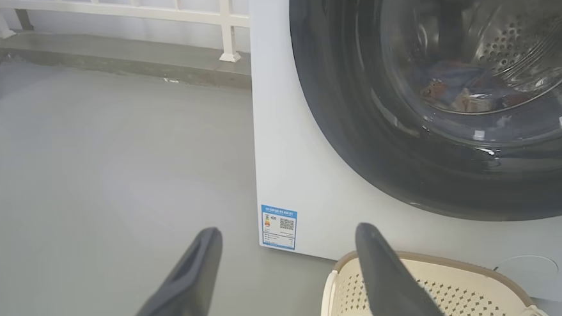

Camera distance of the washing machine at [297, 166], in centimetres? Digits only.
47.1

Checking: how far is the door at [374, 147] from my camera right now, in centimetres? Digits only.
39.1

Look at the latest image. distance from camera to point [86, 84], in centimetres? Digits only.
126.8

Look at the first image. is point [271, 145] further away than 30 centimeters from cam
Yes.

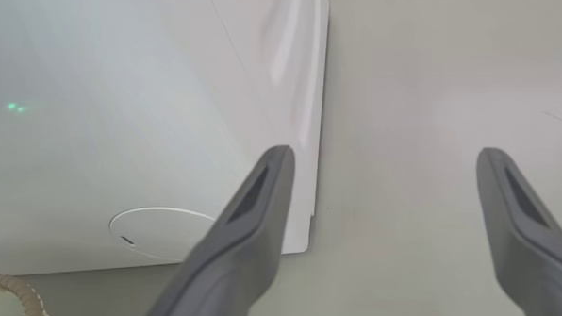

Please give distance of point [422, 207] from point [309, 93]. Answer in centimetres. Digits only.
17.4

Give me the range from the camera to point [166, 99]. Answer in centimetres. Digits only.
28.6

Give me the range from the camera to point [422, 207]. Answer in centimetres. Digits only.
45.3

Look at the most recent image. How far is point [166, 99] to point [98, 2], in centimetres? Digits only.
7.1

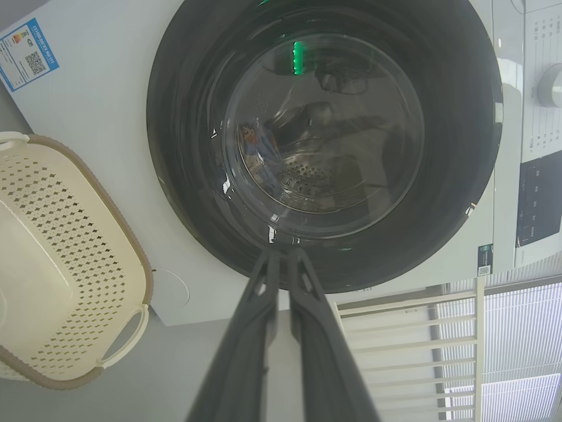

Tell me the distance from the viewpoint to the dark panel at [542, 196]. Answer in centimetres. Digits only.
41.2

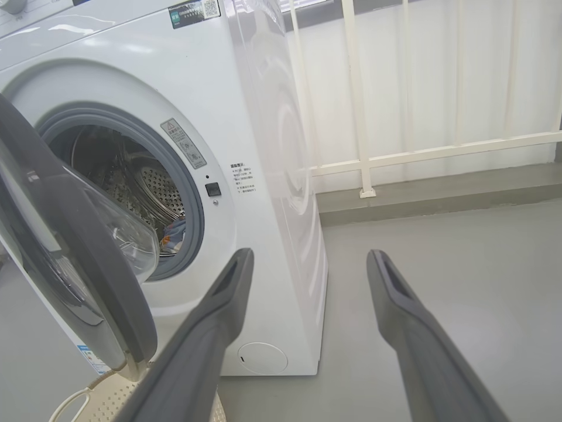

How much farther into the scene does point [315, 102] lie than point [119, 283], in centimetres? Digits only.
87.3

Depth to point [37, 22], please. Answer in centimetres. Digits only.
40.3

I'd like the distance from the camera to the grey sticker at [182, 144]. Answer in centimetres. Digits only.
44.6

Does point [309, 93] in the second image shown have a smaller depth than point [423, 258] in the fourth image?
Yes.

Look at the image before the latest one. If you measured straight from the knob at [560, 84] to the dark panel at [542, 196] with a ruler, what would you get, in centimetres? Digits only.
16.7

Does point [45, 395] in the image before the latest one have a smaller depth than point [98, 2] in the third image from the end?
No.

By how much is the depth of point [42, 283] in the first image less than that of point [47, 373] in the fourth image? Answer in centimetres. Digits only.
28.2

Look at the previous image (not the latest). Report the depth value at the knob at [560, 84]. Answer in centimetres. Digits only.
32.9

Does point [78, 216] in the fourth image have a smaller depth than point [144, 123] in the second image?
Yes.

